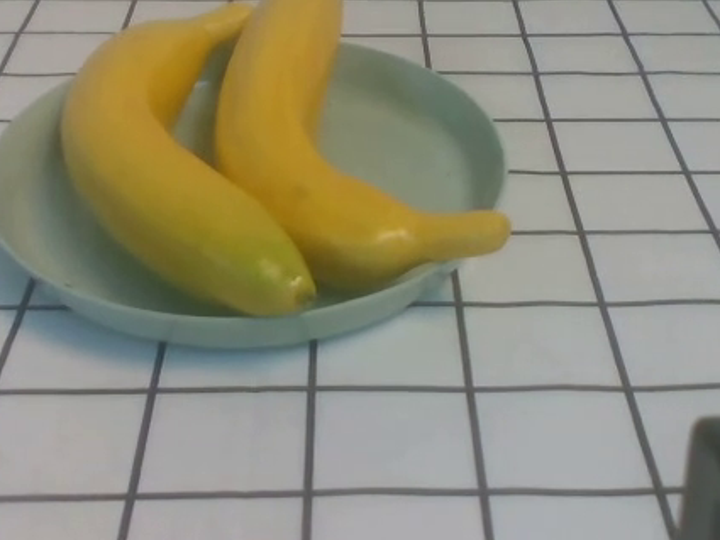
how far away is pixel (546,517) from the camera in this shot
(in centimetres) Digits only.

28.8

how far away is pixel (371,527) from the camera in this shot
(in centimetres) Digits only.

28.5

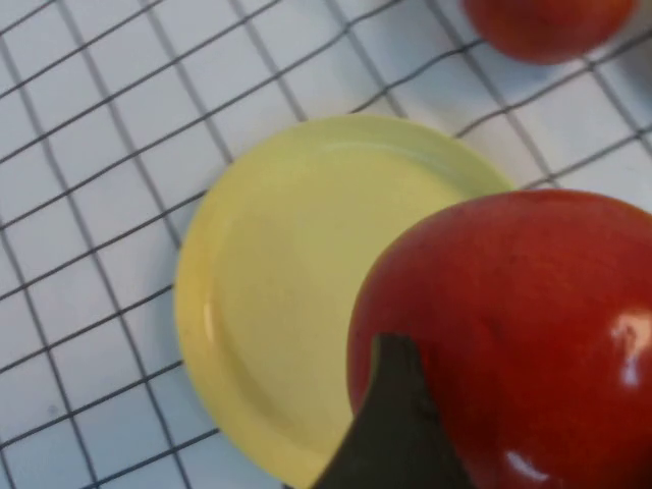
how far away is pixel (126,99) from the camera in this shot
(in centimetres) Digits only.

35.9

how far away is pixel (452,46) from the camera in this shot
(in centimetres) Digits only.

31.8

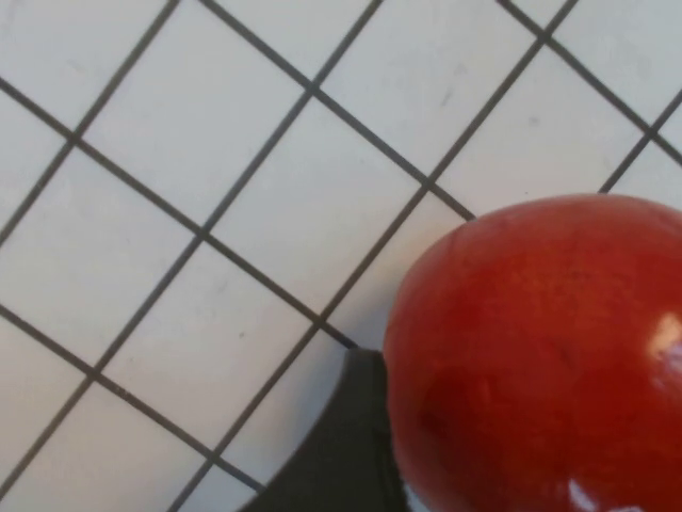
how far away is pixel (618,318) from the camera in this shot
(in centimetres) Digits only.

9.3

how far away is pixel (298,366) from the camera in this shot
(in centimetres) Digits only.

17.4

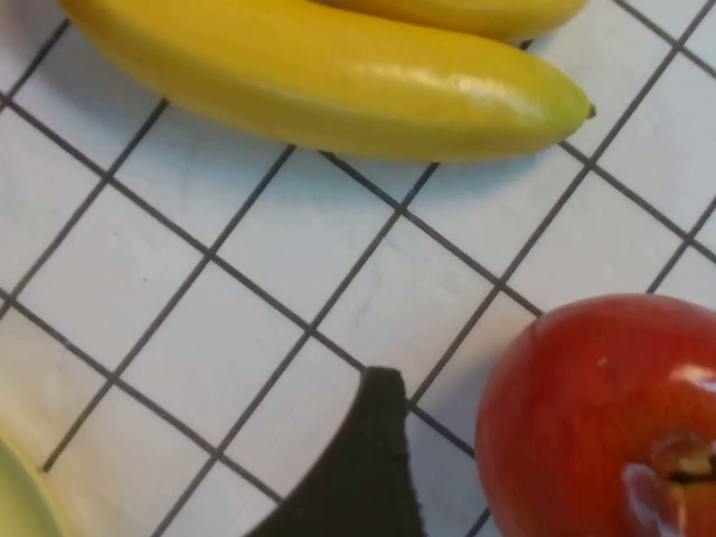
how far away is pixel (279,21) from the camera in this shot
(in centimetres) Digits only.

17.5

how far away is pixel (463,402) from the camera in this shot
(in centimetres) Digits only.

21.4

